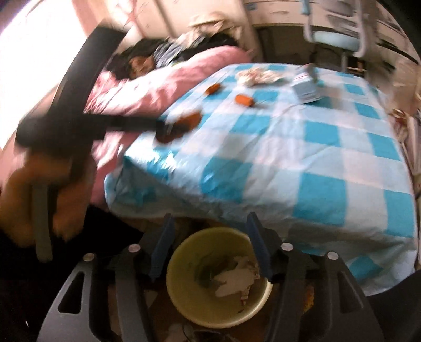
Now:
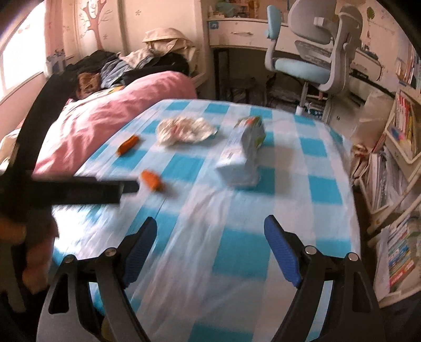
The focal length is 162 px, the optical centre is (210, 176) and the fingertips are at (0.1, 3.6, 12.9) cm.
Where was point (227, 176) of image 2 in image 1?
[300, 93]
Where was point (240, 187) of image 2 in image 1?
[310, 103]
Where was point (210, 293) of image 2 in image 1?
[307, 153]
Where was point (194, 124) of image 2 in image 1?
[266, 72]
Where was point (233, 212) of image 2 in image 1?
[308, 114]
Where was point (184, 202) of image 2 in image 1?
[273, 110]
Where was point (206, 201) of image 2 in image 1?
[288, 109]
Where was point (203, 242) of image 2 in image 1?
[293, 127]
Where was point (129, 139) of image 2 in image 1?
[212, 85]
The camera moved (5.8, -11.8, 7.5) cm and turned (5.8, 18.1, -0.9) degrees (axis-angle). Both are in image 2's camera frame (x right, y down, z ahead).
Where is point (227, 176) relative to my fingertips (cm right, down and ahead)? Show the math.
In image 1: (300, 93)
Lens distortion: too large to triangulate
Depth ≈ 20.0 cm
Right of the camera = (x − centre x) × depth ÷ focal length = (227 − 210) × 20.0 ÷ 162 = 2.1 cm
Down from the camera = (y − centre y) × depth ÷ focal length = (176 − 176) × 20.0 ÷ 162 = 0.0 cm
From the fingertips = (right, down, depth) − fingertips = (2.1, 0.0, 20.0) − (0.1, 3.6, 12.9) = (2.0, -3.6, 7.1) cm
If I closed now, would that point be between the fingertips? no
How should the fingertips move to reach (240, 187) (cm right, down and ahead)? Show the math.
In image 1: (310, 103)
Lens distortion: too large to triangulate
Depth ≈ 21.3 cm
Right of the camera = (x − centre x) × depth ÷ focal length = (240 − 210) × 21.3 ÷ 162 = 3.9 cm
Down from the camera = (y − centre y) × depth ÷ focal length = (187 − 176) × 21.3 ÷ 162 = 1.4 cm
From the fingertips = (right, down, depth) − fingertips = (3.9, 1.4, 21.3) − (0.1, 3.6, 12.9) = (3.8, -2.2, 8.4) cm
If I closed now, would that point be between the fingertips? no
